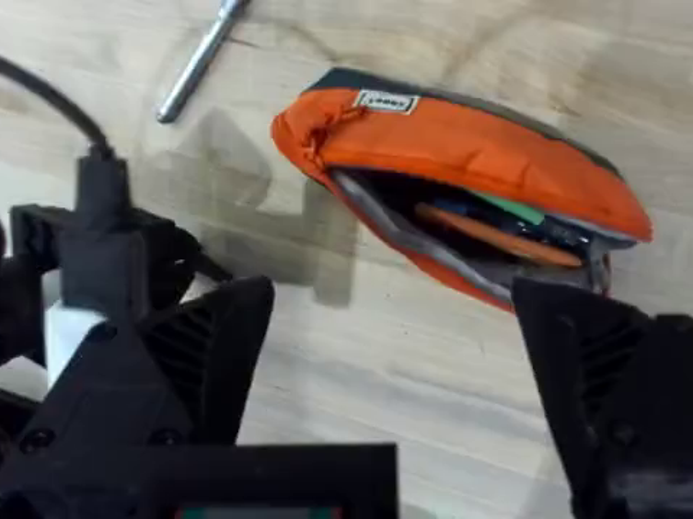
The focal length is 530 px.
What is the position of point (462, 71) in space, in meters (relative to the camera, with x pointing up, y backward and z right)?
(0.122, -0.334, 0.075)

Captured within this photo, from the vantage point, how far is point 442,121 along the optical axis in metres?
0.288

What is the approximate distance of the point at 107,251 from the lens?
201 mm

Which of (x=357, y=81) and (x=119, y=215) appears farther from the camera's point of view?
(x=357, y=81)

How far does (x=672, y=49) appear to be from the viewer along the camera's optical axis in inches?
11.59

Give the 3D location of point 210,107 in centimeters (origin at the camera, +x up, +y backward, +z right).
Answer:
(11.2, -39.6, -9.9)

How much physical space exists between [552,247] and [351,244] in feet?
0.480

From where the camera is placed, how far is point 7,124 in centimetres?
45.5

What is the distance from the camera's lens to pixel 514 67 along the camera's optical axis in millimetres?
324

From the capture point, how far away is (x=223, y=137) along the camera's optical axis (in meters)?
0.401

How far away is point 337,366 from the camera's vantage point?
0.442 meters

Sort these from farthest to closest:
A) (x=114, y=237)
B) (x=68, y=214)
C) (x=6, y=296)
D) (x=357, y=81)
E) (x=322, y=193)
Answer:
(x=322, y=193), (x=357, y=81), (x=68, y=214), (x=6, y=296), (x=114, y=237)

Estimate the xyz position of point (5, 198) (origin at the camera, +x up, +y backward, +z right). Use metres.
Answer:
(0.054, -0.483, -0.295)

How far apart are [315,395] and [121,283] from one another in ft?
0.929

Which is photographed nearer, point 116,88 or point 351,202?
point 351,202

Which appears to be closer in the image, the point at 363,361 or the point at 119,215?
the point at 119,215

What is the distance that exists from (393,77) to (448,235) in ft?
0.368

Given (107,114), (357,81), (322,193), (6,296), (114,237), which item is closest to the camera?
(114,237)

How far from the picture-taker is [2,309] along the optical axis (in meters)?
0.289

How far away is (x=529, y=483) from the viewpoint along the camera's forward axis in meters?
0.427

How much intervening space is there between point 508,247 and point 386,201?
0.308 ft

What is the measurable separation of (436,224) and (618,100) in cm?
13.5

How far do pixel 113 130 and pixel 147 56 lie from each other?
67 millimetres
